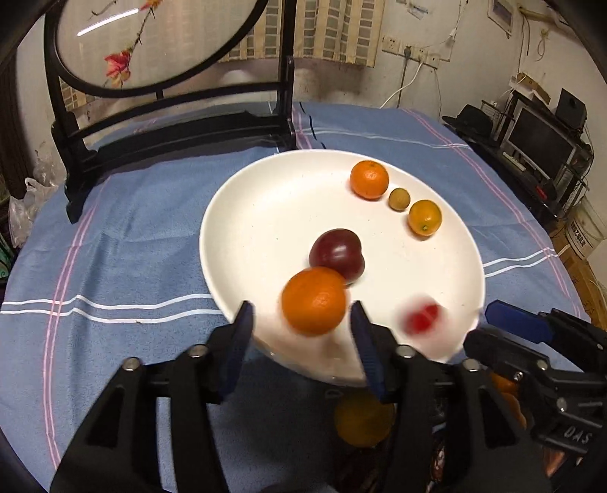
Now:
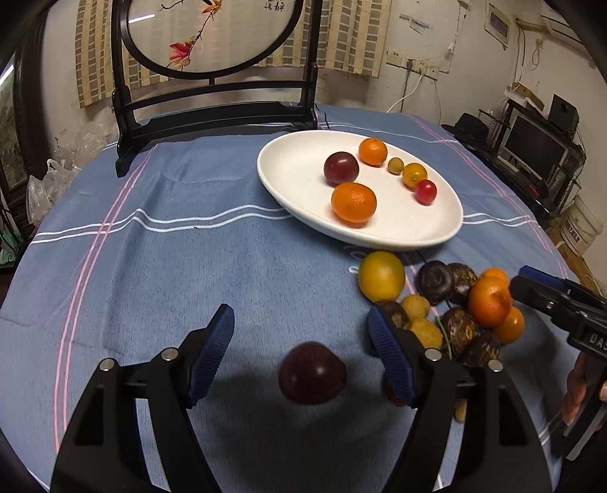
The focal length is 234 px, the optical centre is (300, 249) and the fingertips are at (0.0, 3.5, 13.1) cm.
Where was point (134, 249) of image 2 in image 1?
[80, 350]
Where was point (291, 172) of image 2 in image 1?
[255, 226]
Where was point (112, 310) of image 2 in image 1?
[76, 421]
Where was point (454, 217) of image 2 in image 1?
[475, 282]
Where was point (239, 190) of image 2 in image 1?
[188, 259]
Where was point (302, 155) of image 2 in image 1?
[273, 194]
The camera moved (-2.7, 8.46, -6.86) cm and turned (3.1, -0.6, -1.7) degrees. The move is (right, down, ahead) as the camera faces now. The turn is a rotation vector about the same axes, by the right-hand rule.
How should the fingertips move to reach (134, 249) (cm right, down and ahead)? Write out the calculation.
Same point in image 1: (80, 350)
Lens distortion: too large to triangulate
Estimated depth ≈ 18.1 cm
Right of the camera ≈ -15.9 cm
Down from the camera ≈ 0.0 cm
Offset = (right, down, depth) - fingertips = (-15.9, 0.0, 18.1) - (0.0, 3.5, 13.1) = (-15.9, -3.5, 5.0) cm
Is that point where the fingertips would close? no
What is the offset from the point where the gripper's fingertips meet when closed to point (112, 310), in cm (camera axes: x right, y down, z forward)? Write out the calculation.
Same point in image 1: (76, 421)
Lens distortion: too large to triangulate
Estimated depth ≈ 13.8 cm
Right of the camera ≈ -15.2 cm
Down from the camera ≈ 4.9 cm
Offset = (right, down, depth) - fingertips = (-15.2, 4.9, 13.8) - (0.0, 3.5, 13.1) = (-15.2, 1.4, 0.7) cm
Is that point where the fingertips would close? no
